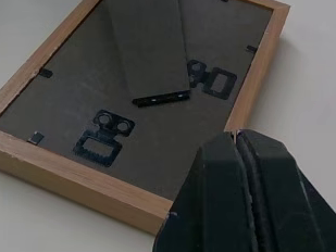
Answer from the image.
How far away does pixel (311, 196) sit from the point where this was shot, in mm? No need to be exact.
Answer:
70 mm.
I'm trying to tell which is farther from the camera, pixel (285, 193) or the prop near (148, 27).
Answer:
The prop near (148, 27).
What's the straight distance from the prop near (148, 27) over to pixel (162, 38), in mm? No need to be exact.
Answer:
11 mm.
